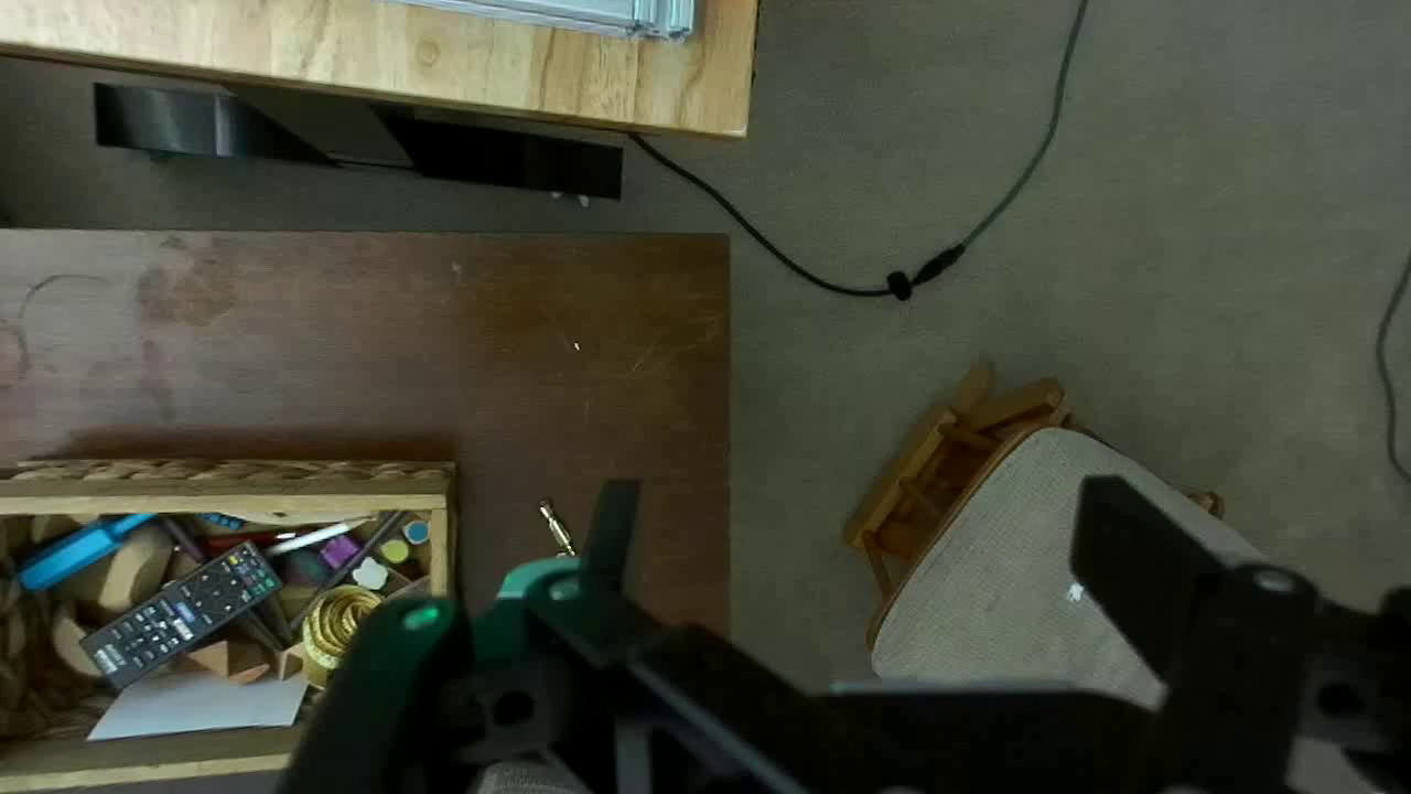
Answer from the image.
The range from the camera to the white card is 614 mm.
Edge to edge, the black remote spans 51 mm.
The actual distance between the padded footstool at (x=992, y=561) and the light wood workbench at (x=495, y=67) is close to 845 mm.
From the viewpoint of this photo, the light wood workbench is 450 mm away.
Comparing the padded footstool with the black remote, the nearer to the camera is the black remote.
